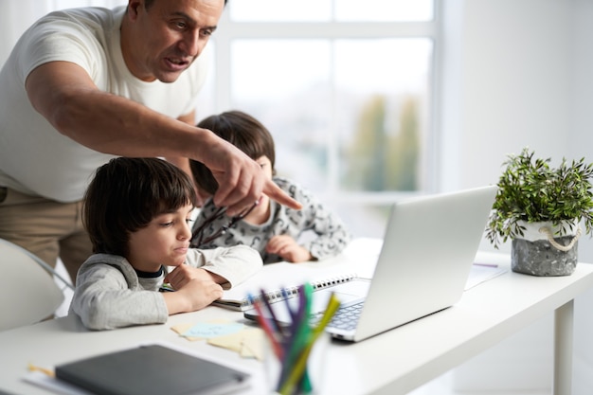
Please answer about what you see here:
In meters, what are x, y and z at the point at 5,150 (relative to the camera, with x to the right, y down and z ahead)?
(-0.78, -0.13, 1.83)

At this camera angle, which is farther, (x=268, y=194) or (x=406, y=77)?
(x=406, y=77)

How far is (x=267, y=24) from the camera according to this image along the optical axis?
3.01m

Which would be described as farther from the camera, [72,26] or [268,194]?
[72,26]

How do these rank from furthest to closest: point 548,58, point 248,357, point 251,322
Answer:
point 548,58
point 251,322
point 248,357

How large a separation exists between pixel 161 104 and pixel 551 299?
120 cm

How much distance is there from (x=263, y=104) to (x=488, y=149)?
104 centimetres

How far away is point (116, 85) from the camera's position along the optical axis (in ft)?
5.98

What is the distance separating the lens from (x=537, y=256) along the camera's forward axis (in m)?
1.55

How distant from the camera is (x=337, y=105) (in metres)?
3.16

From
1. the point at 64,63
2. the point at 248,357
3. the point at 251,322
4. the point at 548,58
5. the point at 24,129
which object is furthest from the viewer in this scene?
the point at 548,58

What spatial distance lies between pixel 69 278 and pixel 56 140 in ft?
2.72

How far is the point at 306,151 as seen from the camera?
3.22m

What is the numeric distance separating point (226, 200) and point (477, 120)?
194 cm

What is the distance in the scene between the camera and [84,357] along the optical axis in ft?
3.29

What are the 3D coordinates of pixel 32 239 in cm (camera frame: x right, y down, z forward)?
(-75, 12, 194)

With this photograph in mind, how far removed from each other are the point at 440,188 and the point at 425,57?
23.8 inches

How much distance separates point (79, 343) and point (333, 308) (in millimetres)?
511

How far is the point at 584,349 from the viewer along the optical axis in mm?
2680

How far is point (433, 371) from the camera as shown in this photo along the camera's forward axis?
1019 millimetres

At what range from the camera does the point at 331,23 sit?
3000 millimetres

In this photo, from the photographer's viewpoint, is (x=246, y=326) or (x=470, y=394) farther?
(x=470, y=394)

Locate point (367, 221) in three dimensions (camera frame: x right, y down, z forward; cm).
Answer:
(33, 11, 321)
